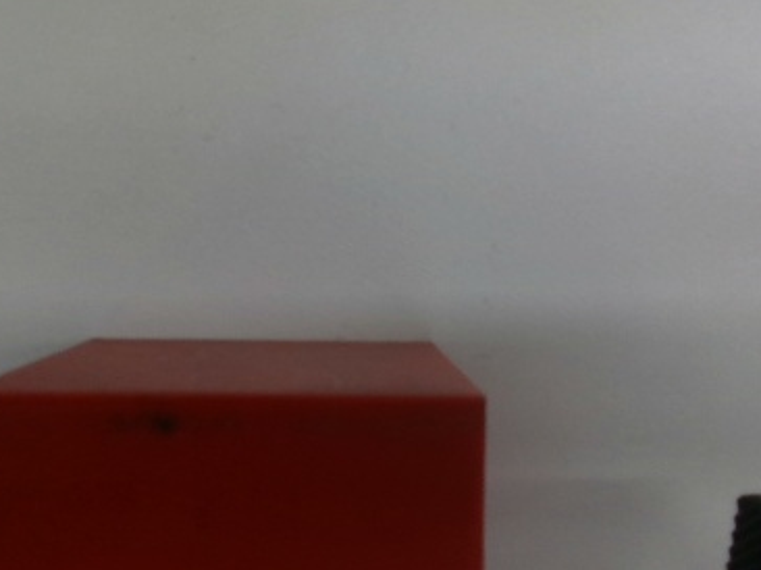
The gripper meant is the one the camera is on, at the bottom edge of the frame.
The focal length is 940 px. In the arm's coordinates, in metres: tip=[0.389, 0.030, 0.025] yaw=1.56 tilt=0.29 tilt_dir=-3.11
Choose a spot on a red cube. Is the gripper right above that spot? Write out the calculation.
Red cube: at (221, 516)
Where the gripper would land: (387, 567)
Offset right in the picture ~ -0.017 m
Offset up in the picture ~ 0.014 m
Picture right, in the arm's axes = (cos(yaw), sin(yaw)) = (cos(1.56), sin(1.56)) = (0.011, 1.000)
Picture up, in the arm's axes = (-sin(yaw), cos(yaw)) = (-1.000, 0.011)
Move = offset right * picture right + offset up * picture up = -0.017 * (0.011, 1.000) + 0.014 * (-1.000, 0.011) = (-0.014, -0.017) m
Goal = tip + move = (0.389, 0.030) + (-0.014, -0.017) = (0.375, 0.013) m
Length of the move = sqrt((-0.014)**2 + (-0.017)**2) = 0.022 m
Lined up (within 0.02 m)? 0.022 >= 0.02, so no
